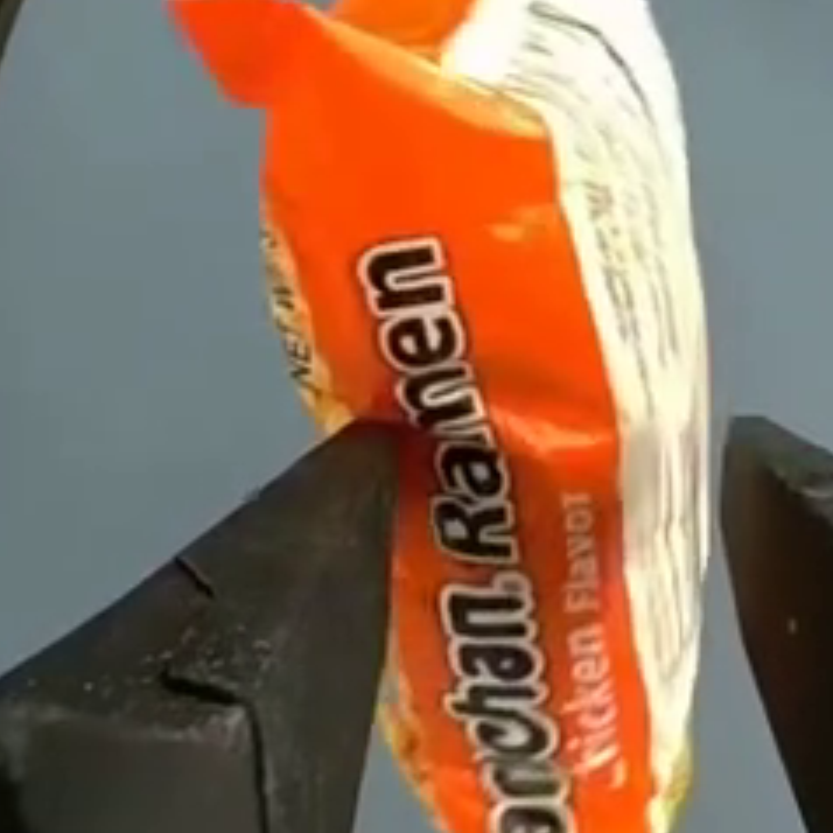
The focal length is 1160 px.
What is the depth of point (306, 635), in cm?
6.9
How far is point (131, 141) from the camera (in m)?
0.363
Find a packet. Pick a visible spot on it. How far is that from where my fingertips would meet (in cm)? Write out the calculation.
Where the fingertips would meet: at (593, 488), depth ≈ 10.9 cm
Packet: at (477, 208), depth ≈ 9.6 cm
Ahead = object depth − fingertip depth = 9.6 − 10.9 = -1.3 cm
Right of the fingertips ≈ -1.1 cm
Down from the fingertips ≈ -2.5 cm
Total distance = √(ahead² + right² + down²) = √((-1.3)² + (-1.1)² + (-2.5)²) = 3.0 cm
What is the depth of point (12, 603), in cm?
27.8
